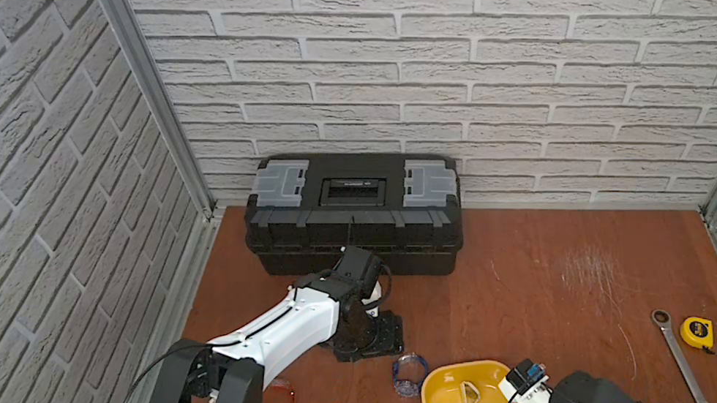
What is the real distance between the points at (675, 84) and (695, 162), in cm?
21.8
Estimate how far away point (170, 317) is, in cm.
109.7
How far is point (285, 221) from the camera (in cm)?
97.9
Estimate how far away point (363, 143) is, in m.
1.140
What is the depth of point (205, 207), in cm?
124.4
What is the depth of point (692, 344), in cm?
99.4
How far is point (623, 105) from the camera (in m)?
1.078
